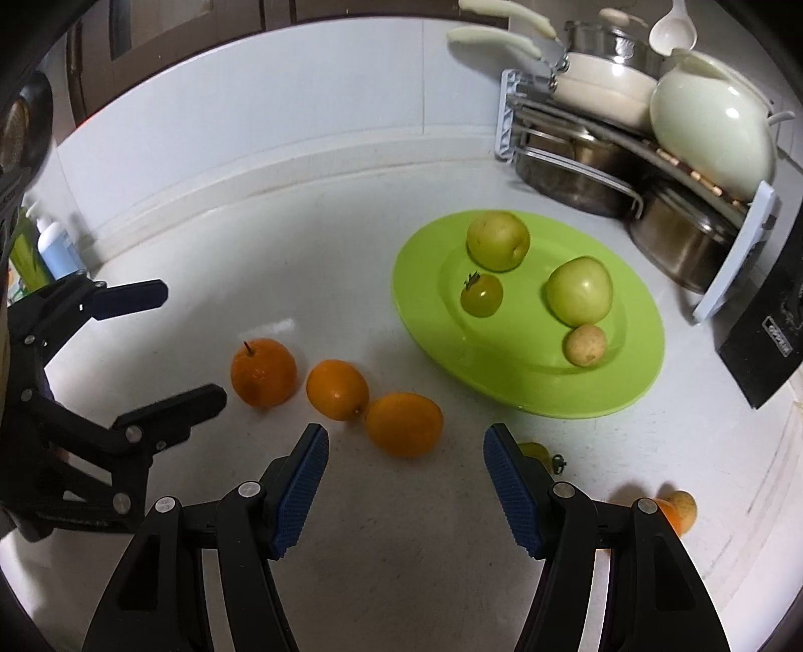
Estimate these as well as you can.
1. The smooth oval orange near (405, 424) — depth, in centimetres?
13.8 centimetres
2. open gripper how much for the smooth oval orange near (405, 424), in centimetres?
3.6 centimetres
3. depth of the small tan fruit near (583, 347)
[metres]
0.165 metres
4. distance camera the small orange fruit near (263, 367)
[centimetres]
15.2 centimetres
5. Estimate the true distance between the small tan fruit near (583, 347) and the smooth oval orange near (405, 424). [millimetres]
116 millimetres
